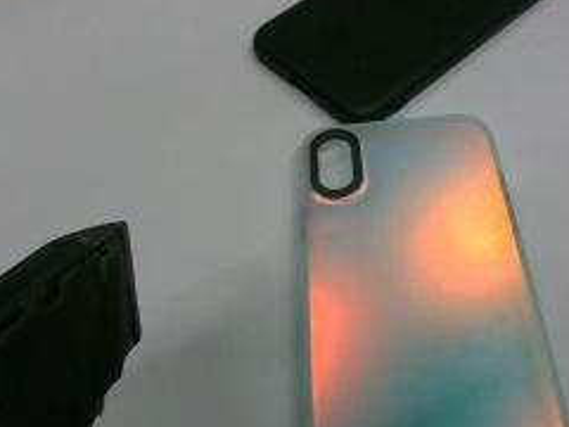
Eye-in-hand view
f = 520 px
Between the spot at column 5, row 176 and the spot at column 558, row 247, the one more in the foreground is the spot at column 558, row 247.
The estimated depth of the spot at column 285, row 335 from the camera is seventeen centimetres.
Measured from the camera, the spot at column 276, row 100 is twenty-three centimetres away.
